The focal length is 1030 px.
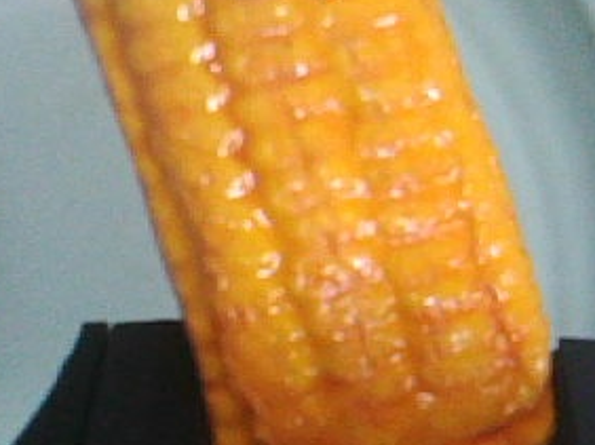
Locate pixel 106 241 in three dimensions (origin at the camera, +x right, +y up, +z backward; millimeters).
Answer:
(-34, -3, -191)

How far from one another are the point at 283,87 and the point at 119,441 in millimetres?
35

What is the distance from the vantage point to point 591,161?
18.1 centimetres

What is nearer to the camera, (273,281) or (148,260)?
(273,281)

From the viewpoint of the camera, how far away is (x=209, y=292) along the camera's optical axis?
9.5 centimetres

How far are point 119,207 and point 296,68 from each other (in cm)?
10.4

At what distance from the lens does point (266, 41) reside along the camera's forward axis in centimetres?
9.3

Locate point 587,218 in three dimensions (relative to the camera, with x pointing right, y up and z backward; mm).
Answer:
(52, 1, -184)

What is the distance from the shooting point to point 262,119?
93 millimetres

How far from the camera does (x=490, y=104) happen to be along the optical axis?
19.2cm

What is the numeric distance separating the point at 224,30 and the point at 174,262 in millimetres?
22

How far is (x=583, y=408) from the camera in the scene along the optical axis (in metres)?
0.099

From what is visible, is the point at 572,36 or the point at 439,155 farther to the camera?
the point at 572,36

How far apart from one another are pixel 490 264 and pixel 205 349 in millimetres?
28

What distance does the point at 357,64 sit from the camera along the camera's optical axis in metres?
0.095

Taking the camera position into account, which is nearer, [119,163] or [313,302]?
[313,302]

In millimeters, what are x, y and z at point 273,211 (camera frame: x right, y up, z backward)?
(-2, 1, -93)

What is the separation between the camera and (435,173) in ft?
0.313

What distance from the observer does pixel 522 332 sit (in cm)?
9.7

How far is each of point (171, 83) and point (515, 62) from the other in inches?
4.19

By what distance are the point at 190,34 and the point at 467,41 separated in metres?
0.107
